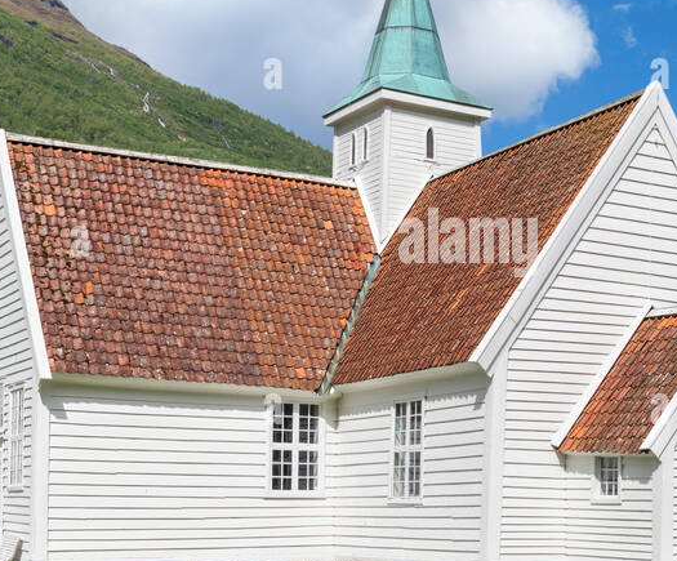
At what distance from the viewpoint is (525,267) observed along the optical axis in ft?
80.6

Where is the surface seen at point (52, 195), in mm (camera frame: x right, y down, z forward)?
(-6282, -1876, 28821)

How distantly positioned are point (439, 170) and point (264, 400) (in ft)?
28.1

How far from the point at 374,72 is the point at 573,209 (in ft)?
36.0

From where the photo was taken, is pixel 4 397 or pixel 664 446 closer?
pixel 664 446

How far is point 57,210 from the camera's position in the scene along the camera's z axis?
28594 mm

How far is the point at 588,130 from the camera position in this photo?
26638mm

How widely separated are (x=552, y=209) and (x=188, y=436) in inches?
360

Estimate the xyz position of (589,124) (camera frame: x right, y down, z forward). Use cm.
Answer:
(540, -335, 2679)

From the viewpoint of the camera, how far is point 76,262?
27.8m

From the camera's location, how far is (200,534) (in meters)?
27.4

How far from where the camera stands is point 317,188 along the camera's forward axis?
32.9 m

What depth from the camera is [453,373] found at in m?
24.8

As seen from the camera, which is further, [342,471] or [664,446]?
[342,471]

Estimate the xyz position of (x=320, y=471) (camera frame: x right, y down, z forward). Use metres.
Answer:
(-0.39, 4.35, 28.89)

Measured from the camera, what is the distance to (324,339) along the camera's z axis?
29260mm

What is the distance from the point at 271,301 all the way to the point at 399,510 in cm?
586

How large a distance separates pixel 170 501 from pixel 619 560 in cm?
966

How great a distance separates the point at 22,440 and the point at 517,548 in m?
10.9

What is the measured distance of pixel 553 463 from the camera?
79.9ft
